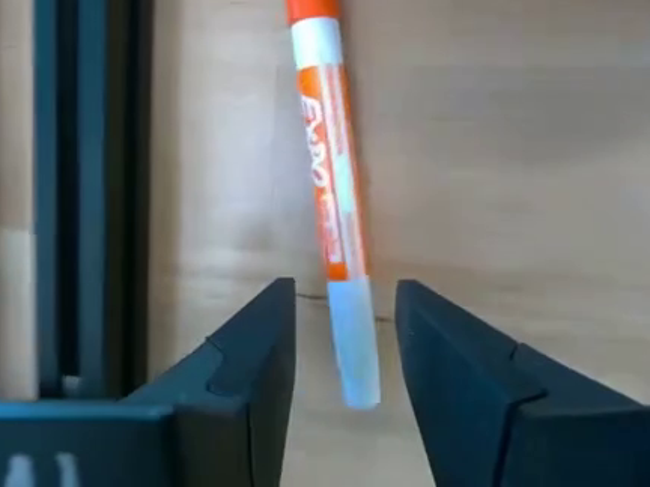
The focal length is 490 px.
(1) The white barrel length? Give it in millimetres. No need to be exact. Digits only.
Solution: 87
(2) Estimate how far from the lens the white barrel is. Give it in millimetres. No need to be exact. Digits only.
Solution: 107
